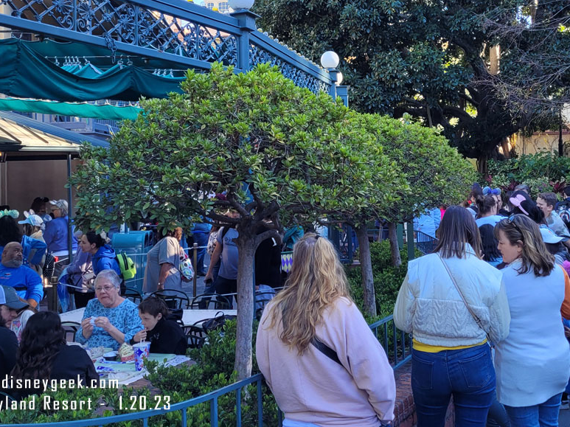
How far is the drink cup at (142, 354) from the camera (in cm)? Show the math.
Endpoints: (139, 342), (142, 370)
True size ≈ 22.8 cm
Size in the image = sqrt((142 - 139)^2 + (370 - 342)^2) = 28 px
Focal length ≈ 610 px
Depth = focal length * true size / size in the image = 610 * 22.8 / 28 = 496.7 cm
